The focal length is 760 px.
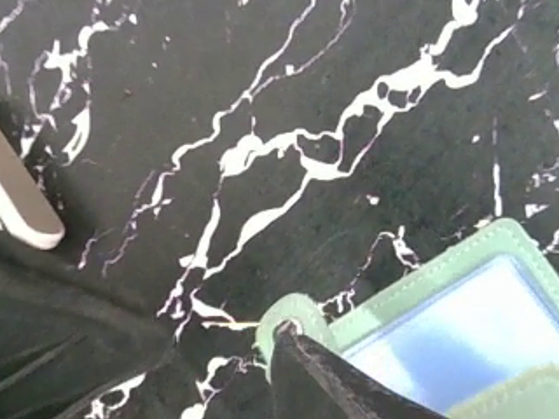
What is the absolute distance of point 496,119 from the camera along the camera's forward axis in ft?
0.880

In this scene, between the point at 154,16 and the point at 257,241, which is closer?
the point at 257,241

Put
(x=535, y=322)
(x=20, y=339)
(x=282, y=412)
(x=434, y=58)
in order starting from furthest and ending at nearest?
(x=434, y=58) > (x=535, y=322) > (x=20, y=339) > (x=282, y=412)

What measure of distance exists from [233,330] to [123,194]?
8.1cm

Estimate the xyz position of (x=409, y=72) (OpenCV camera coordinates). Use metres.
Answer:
(0.043, -0.047, 0.282)

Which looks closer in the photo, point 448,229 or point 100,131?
point 448,229

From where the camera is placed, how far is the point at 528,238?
0.260m

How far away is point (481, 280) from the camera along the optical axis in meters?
0.260

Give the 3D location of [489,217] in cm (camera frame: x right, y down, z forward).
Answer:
(6.7, 0.3, 26.7)

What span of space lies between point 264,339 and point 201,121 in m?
0.094

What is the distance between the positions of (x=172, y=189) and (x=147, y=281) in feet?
0.138

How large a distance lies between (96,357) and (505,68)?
16.2cm

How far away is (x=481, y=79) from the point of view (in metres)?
0.271

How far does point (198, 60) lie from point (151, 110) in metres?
0.031

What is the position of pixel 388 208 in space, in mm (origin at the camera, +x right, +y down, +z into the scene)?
(37, 0, 282)

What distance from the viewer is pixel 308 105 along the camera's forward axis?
298 mm

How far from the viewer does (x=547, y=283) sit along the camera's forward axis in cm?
25.8

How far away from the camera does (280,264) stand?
0.985 ft

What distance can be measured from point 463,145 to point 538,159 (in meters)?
0.024

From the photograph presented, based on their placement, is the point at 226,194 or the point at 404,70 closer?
the point at 404,70

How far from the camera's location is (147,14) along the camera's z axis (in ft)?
1.096

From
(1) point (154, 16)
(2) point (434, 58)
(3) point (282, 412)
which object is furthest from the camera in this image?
(1) point (154, 16)

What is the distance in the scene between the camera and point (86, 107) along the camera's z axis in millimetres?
348
